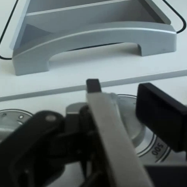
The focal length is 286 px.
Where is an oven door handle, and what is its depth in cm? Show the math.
Position in the image: (94, 37)
Edge pixels: (12, 56), (175, 31)
Apparent size = √((175 − 12)² + (56 − 31)²) = 165 px
Real size ≈ 12.0 cm
Depth = focal length × real size ÷ apparent size = 286 × 12.0 ÷ 165 = 20.8 cm
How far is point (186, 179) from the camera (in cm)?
8.7
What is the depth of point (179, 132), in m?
0.123
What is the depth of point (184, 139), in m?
0.117
